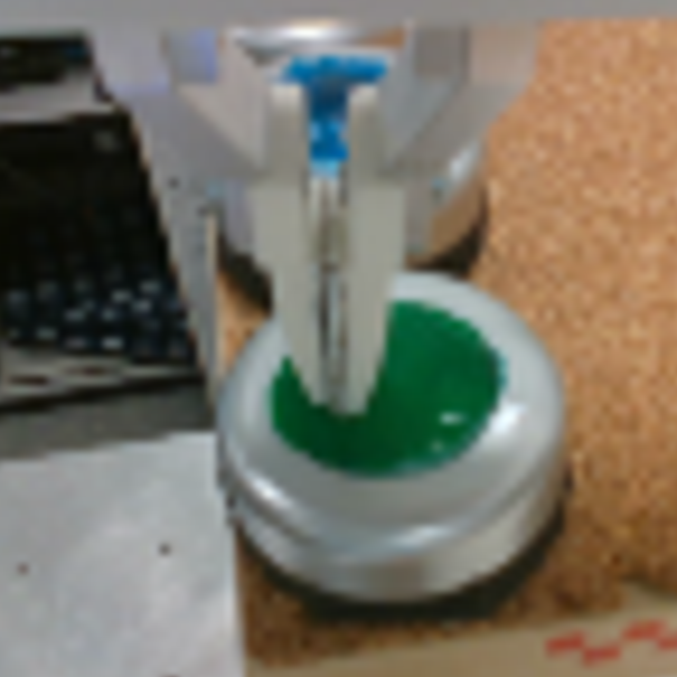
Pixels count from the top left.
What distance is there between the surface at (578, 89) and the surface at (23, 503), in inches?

Best guess: 22.1 in.

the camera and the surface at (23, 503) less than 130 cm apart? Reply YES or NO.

YES

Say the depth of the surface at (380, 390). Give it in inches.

About 7.1 in.

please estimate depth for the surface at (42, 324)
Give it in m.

It's about 1.773 m away.

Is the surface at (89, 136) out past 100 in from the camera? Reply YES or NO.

NO

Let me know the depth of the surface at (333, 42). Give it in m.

I'd estimate 0.271 m.

